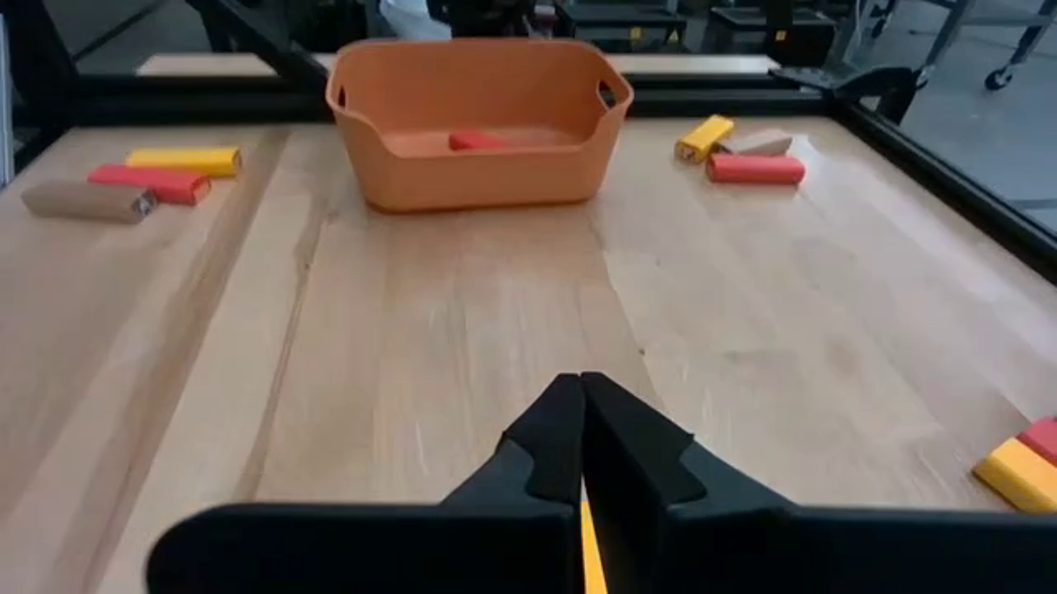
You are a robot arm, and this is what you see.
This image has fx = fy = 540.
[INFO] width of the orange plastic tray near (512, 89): 18.3 cm.
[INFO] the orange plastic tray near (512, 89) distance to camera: 45.0 cm.
